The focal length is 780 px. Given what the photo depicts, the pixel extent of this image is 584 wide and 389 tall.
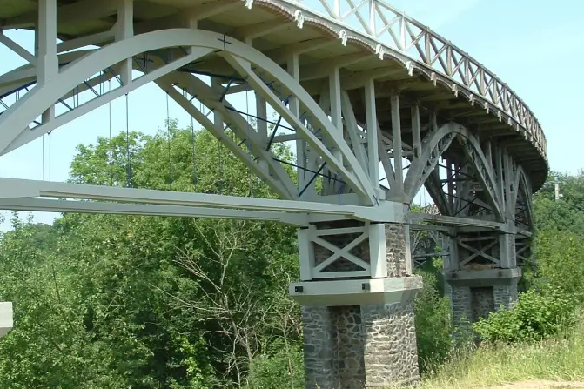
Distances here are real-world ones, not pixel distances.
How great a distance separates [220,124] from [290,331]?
40.1 ft

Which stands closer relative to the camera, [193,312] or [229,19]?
[229,19]

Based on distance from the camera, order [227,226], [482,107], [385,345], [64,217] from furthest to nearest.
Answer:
[64,217] → [227,226] → [482,107] → [385,345]

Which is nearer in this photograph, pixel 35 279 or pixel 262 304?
pixel 35 279

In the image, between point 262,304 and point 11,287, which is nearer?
point 11,287

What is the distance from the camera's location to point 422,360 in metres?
22.1

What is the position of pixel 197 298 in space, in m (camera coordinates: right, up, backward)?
(-3.23, -3.53, -26.34)

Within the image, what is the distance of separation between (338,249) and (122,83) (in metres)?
6.80

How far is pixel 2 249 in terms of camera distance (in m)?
23.5

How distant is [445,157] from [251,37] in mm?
14608

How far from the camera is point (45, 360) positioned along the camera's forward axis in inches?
796

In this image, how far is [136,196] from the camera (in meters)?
10.6

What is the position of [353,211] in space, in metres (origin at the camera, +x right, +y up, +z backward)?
(1.20, -0.34, -15.17)

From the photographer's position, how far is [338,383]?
1648 centimetres

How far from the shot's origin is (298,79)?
14828 mm

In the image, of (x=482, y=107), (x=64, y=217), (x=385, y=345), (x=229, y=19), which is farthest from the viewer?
(x=64, y=217)

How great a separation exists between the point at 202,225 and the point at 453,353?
31.4ft

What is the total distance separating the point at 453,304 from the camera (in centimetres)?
2795

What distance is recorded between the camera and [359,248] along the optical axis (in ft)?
53.8

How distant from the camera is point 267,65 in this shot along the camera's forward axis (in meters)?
13.6

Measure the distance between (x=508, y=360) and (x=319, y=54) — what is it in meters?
6.92

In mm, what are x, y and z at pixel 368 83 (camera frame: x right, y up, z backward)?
(1612, 2347, -16550)

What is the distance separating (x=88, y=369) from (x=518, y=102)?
14796mm
